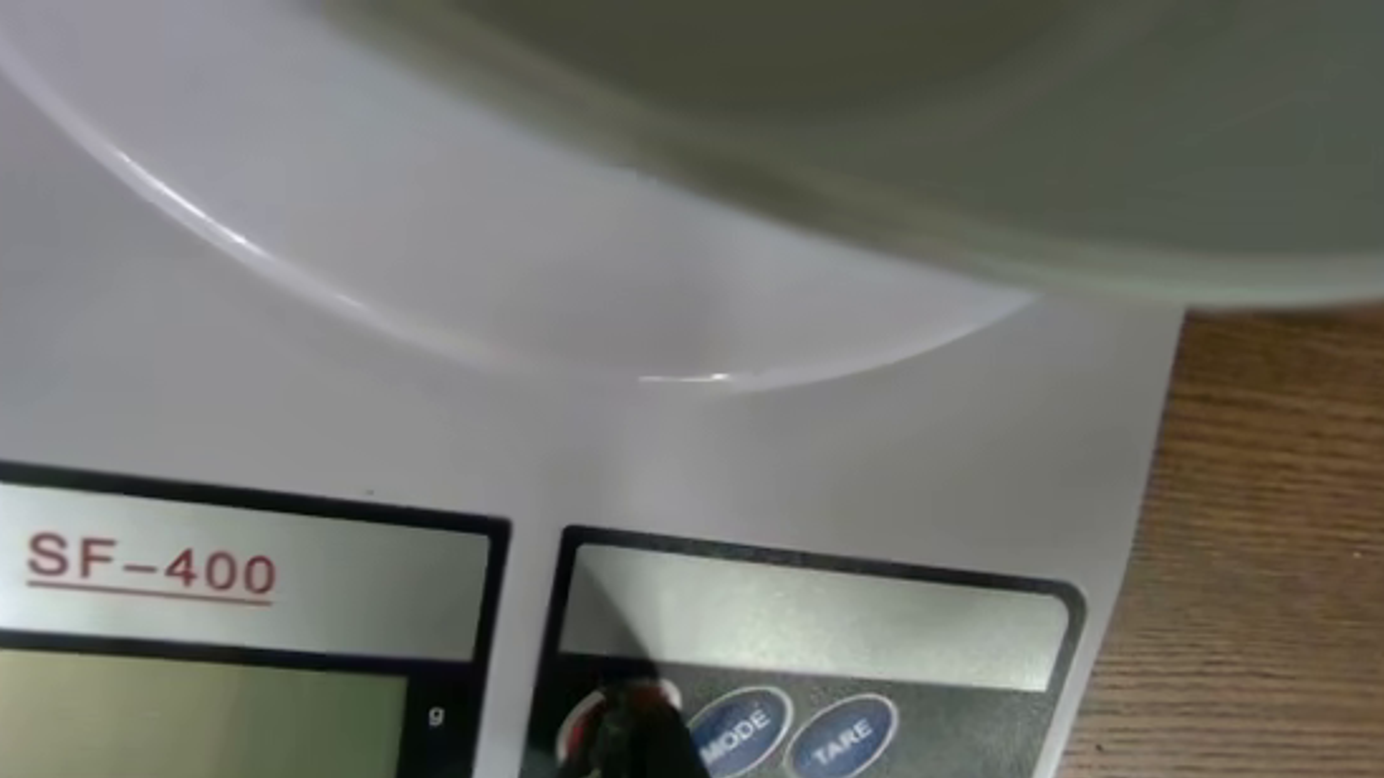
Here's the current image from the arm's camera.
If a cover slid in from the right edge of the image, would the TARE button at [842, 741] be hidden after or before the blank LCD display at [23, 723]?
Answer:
before
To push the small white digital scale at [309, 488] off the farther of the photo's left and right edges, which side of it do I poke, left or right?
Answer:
left
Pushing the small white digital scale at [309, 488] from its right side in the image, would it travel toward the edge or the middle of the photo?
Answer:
the edge
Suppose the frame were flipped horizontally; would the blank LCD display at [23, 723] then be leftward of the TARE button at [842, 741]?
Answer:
no
